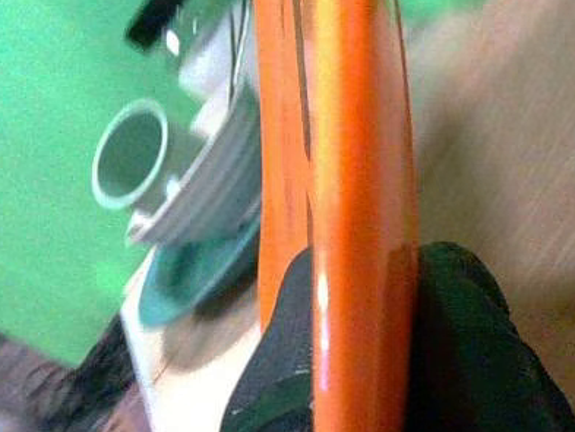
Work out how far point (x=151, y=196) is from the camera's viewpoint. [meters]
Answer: 0.425m
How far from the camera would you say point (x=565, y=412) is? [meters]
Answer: 0.062m
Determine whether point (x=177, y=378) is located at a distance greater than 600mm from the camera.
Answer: no
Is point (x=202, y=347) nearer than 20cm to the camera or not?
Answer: no
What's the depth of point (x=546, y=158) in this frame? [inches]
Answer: 8.7in
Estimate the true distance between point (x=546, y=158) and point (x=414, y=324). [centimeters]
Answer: 17.7cm
